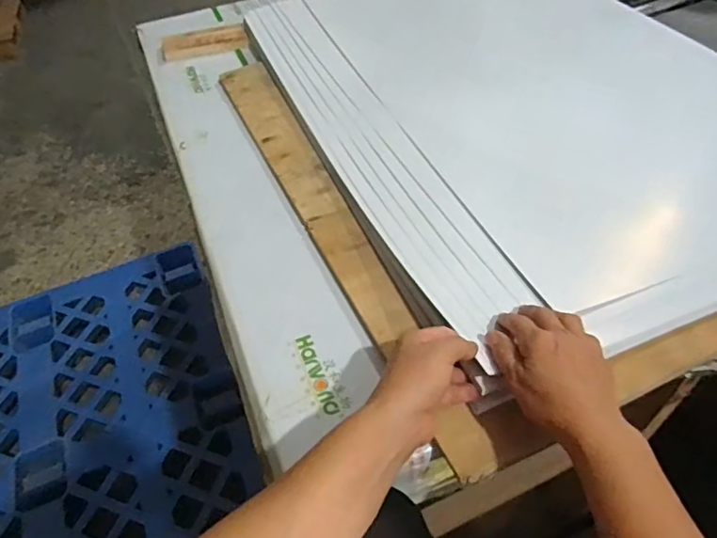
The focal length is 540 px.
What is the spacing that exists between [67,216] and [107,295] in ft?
2.02

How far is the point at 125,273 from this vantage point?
5.241 ft

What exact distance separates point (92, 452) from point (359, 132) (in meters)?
0.99

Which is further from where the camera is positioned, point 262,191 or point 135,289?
point 135,289

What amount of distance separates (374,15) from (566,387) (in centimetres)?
78.7

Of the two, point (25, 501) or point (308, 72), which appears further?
point (25, 501)

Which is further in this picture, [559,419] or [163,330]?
[163,330]

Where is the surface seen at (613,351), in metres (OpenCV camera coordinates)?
(0.239, 0.077, 0.507)

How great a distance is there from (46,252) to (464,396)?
1.78 metres

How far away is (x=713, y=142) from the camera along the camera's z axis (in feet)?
2.47

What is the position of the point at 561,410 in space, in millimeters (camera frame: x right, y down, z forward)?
(146, 102, 389)

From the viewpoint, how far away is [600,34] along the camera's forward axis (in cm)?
93.7

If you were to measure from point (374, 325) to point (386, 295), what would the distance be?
0.124 feet

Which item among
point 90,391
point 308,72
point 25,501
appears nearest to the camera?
point 308,72

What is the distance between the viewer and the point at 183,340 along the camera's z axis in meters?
1.43

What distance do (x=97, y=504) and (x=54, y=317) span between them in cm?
57.9

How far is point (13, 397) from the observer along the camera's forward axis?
53.49 inches

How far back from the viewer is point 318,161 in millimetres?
746

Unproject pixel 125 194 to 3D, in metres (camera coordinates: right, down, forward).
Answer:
(-0.876, -0.282, 2.033)

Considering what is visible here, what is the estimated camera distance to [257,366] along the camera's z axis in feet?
1.81

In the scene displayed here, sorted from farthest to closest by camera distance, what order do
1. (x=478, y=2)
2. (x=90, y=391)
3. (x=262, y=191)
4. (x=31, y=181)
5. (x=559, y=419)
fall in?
(x=31, y=181) > (x=90, y=391) > (x=478, y=2) > (x=262, y=191) > (x=559, y=419)

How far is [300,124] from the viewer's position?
0.80 meters

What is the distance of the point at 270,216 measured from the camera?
0.68 meters
